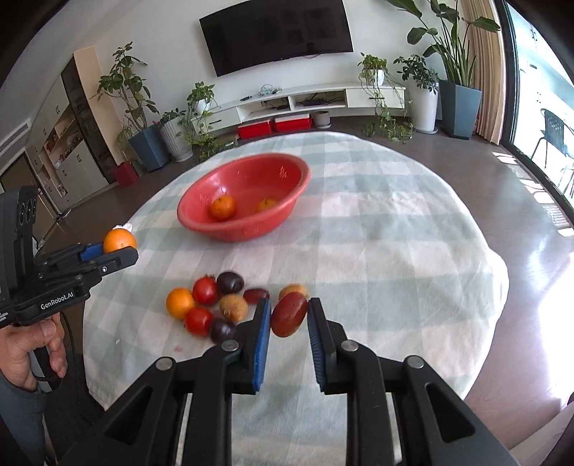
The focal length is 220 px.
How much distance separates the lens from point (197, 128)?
180.9cm

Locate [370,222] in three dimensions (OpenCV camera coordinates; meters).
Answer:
(0.106, -0.033, 0.267)

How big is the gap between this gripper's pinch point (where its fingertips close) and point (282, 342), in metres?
0.078

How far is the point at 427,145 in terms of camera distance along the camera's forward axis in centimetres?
137.6

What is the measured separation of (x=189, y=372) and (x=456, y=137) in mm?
2404

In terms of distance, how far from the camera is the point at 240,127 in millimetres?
1923

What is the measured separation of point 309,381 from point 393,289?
11.9 centimetres

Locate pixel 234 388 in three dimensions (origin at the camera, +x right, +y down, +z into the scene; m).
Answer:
(-0.019, 0.050, 0.066)

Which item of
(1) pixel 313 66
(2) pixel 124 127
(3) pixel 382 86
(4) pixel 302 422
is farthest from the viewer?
(2) pixel 124 127

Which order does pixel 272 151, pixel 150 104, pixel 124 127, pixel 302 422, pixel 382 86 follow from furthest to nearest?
1. pixel 124 127
2. pixel 150 104
3. pixel 382 86
4. pixel 272 151
5. pixel 302 422

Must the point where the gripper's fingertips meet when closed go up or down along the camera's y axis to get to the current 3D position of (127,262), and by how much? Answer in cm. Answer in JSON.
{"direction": "up", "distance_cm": 2.4}

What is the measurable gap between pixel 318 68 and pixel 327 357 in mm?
2320

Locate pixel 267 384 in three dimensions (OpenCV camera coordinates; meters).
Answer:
(-0.018, 0.117, 0.162)

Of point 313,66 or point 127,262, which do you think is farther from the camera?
point 313,66

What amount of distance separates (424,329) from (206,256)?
0.277 meters

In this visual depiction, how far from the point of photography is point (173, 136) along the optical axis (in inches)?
71.90

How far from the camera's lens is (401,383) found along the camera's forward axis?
62 millimetres

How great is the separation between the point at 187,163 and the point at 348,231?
2234mm

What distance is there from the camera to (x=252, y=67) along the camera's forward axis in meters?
1.591

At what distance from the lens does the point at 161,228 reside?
0.364 m

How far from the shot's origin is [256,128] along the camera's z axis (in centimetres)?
193.3

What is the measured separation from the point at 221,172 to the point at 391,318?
13.20 inches

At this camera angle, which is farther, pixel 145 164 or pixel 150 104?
pixel 145 164

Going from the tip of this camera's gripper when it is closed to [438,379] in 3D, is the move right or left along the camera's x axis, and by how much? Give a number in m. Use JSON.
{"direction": "right", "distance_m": 0.052}

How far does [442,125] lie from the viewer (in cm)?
154.6

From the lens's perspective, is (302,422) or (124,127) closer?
(302,422)

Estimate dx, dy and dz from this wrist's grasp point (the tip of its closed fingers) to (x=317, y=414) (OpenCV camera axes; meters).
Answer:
(0.022, 0.095, 0.007)
